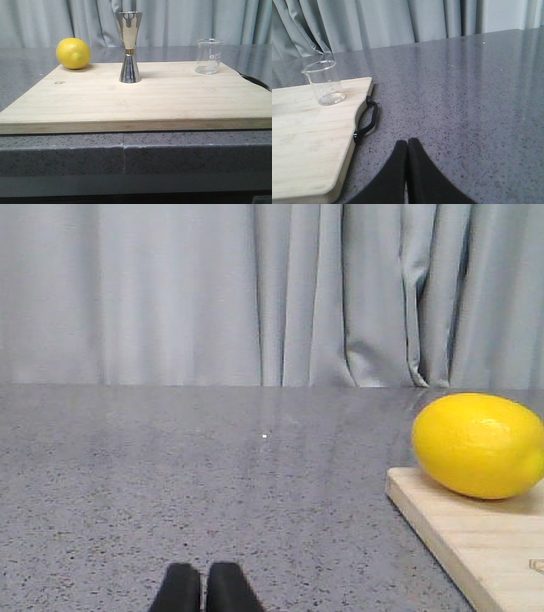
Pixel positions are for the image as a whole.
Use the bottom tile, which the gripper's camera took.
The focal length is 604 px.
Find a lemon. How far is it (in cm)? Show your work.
Position in the image: (483, 444)
Edges: (481, 394), (481, 499)
Span in the image = 499 - 394 = 105 px
Real span ≈ 6.6 cm
Depth = focal length · real span / span in the image = 604 · 6.6 / 105 = 38.0 cm
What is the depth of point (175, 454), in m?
0.515
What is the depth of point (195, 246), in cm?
70.7
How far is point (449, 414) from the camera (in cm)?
38.0
